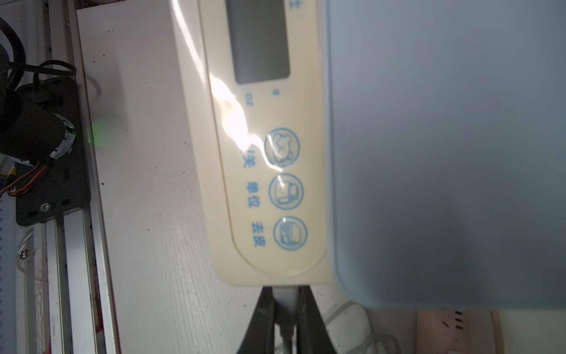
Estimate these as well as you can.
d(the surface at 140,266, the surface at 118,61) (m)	0.303
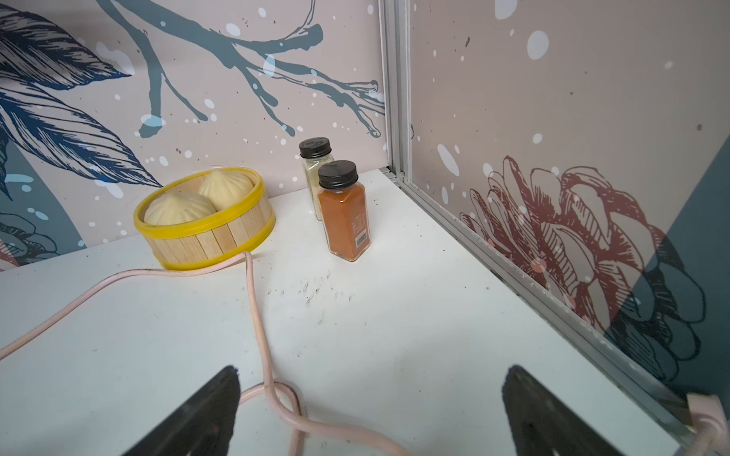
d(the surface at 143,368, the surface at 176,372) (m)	0.035
